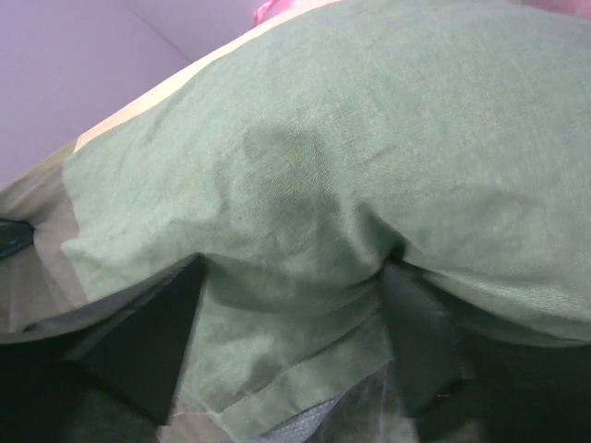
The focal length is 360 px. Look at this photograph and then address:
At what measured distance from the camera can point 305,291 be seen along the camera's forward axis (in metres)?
0.130

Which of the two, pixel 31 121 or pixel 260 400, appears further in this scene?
pixel 31 121

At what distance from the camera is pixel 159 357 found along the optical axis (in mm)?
105

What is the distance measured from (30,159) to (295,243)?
2.355ft

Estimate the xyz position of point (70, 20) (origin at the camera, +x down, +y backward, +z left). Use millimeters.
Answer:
(-392, -707, 458)

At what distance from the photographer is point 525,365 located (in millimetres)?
51

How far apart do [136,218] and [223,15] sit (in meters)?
0.729

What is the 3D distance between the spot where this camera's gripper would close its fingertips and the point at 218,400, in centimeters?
6.6

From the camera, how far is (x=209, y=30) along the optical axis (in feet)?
2.617

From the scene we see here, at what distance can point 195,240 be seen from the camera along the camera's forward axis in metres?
0.135

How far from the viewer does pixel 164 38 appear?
2.795ft

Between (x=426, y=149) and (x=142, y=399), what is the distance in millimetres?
102

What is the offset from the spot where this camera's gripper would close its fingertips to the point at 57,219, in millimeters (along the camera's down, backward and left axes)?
(-19, -78, 150)

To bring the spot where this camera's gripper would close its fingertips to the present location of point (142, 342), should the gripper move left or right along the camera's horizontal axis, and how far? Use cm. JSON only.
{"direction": "left", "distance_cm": 3.7}

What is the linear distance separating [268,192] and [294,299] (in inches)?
1.59

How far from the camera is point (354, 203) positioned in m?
0.123

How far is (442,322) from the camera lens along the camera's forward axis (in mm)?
82

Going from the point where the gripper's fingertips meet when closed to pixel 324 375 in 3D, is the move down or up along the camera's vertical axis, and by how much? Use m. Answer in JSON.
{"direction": "down", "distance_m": 0.044}

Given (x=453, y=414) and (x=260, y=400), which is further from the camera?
(x=260, y=400)

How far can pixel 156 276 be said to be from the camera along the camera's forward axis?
115 mm

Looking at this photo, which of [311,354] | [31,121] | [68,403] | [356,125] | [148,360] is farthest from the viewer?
[31,121]

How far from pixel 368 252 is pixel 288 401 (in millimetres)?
75

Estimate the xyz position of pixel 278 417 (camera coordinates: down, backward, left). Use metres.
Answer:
(0.083, -0.151, 0.010)

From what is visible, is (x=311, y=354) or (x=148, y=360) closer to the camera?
(x=148, y=360)

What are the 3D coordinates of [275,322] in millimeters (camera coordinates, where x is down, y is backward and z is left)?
(41, -144, 11)

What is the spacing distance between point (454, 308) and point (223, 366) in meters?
0.101

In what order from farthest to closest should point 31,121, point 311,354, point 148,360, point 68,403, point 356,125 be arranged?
point 31,121, point 311,354, point 356,125, point 148,360, point 68,403
